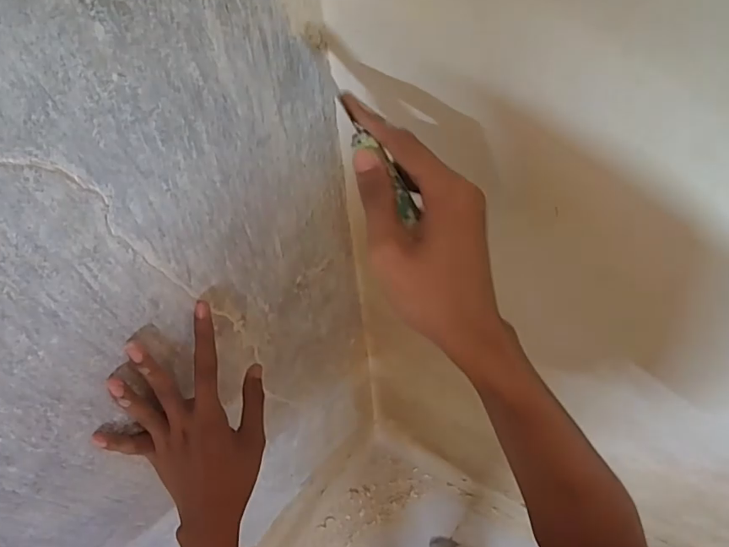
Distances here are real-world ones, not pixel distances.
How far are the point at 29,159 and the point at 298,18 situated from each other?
0.19 m

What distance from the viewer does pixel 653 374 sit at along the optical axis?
45.1 cm

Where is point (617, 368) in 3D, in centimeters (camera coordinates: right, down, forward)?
(26.2, 9.6, 48.3)

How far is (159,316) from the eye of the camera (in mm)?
334

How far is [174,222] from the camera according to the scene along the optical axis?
302 millimetres

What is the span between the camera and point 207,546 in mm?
368

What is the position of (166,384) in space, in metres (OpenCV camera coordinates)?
(-0.144, 0.081, 0.354)

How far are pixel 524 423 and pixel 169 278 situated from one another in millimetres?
246

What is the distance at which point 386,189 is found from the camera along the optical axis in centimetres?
29.8

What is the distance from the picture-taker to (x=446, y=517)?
145.2 centimetres

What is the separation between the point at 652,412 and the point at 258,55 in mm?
539

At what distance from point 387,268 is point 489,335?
70mm

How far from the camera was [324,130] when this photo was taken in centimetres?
40.4

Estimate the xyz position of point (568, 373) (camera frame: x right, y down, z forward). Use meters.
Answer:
(0.235, 0.113, 0.558)

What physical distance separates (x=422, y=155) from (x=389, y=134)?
0.02 meters

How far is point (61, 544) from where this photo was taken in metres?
0.34

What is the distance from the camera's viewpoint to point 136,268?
0.949 feet
